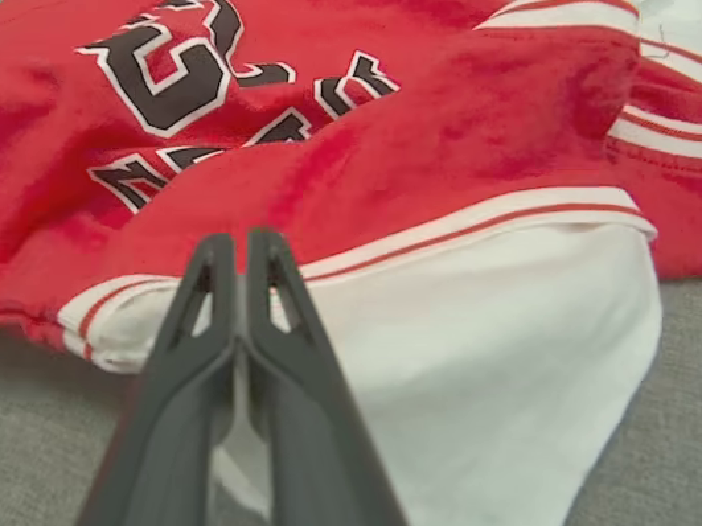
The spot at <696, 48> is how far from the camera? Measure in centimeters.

It's 23.7 cm away.

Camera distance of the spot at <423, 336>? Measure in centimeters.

Its depth is about 14.7 cm.

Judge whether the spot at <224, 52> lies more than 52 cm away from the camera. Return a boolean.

false

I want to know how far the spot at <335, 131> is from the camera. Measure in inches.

The camera is 8.0 in from the spot at <335, 131>.

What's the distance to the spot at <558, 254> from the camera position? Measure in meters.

0.169 m from the camera.

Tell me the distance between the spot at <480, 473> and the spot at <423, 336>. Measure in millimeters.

31 mm

